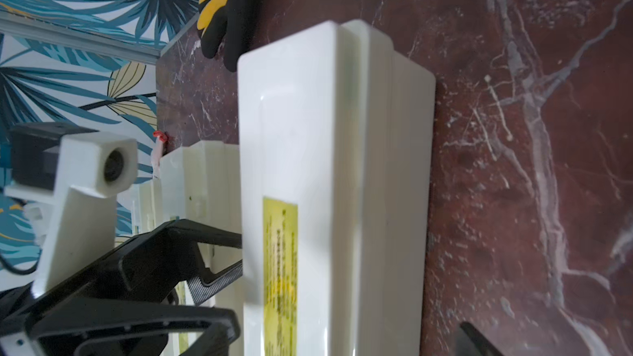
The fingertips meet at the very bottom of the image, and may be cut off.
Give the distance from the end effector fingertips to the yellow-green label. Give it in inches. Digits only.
2.2
